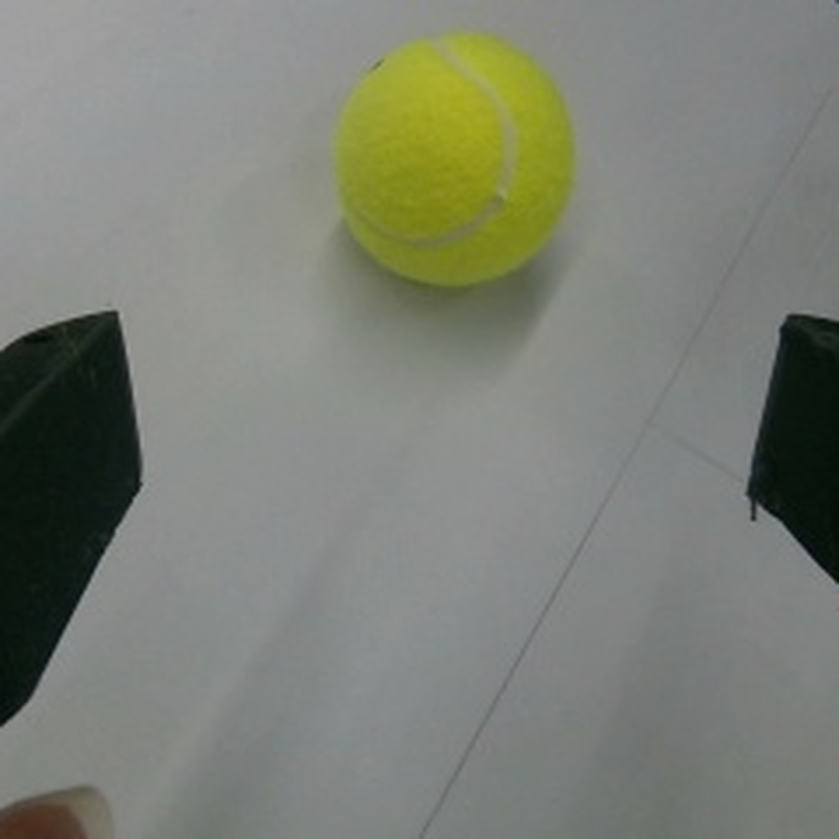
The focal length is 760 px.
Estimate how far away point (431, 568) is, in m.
0.19
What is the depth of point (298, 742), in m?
0.17
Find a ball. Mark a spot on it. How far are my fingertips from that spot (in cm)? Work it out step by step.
Where the fingertips would meet: at (432, 387), depth ≈ 10.8 cm
Ball: at (456, 159), depth ≈ 18.1 cm
Ahead = object depth − fingertip depth = 18.1 − 10.8 = 7.3 cm
Right of the fingertips ≈ 0.9 cm
Down from the fingertips ≈ -5.8 cm
Straight-line distance = √(ahead² + right² + down²) = √(7.3² + 0.9² + (-5.8)²) = 9.4 cm
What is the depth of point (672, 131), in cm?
28.3
